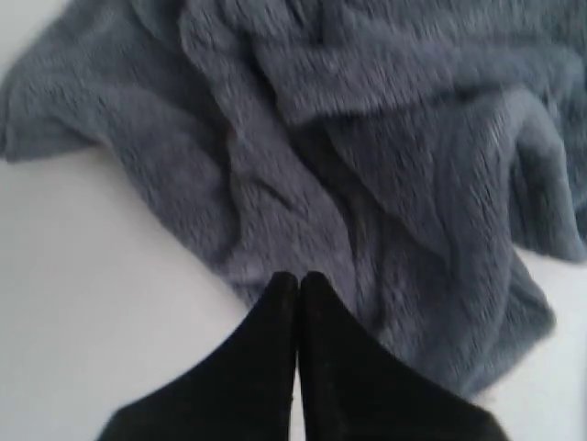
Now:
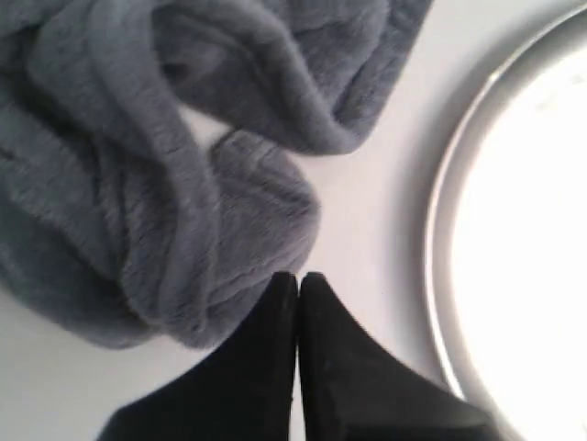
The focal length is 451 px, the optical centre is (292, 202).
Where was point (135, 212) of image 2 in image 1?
[394, 284]
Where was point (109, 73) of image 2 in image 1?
[472, 191]
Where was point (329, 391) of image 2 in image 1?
on the gripper
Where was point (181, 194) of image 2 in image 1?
[477, 296]
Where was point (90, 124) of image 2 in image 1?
[396, 208]
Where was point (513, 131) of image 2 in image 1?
out of view
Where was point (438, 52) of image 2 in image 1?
out of view
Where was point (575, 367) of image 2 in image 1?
out of view
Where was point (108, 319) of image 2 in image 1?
hidden
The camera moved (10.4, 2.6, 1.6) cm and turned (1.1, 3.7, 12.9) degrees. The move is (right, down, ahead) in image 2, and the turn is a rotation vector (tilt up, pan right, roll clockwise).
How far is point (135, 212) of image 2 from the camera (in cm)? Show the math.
In image 1: (394, 284)
Lens distortion: small
Without the rotation = (394, 284) rotated by (-1.1, -3.7, -12.9) degrees = (381, 270)
Parallax in x = 381 − 135 = 246 px
Pixels from centre = 381 − 292 = 89 px
Depth = (focal length × move right − pixels from centre × move ahead) / parallax = (451 × 10.4 − 89 × 1.6) / 246 = (4690.4 − 142.4) / 246 = 4548 / 246 = 18.5 cm
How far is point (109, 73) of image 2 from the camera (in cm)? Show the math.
In image 1: (472, 191)
Lens distortion: small
Without the rotation = (472, 191) rotated by (-1.1, -3.7, -12.9) degrees = (433, 164)
Parallax in x = 433 − 109 = 324 px
Pixels from centre = 433 − 292 = 141 px
Depth = (focal length × move right − pixels from centre × move ahead) / parallax = (451 × 10.4 − 141 × 1.6) / 324 = (4690.4 − 225.6) / 324 = 4464.8 / 324 = 13.8 cm
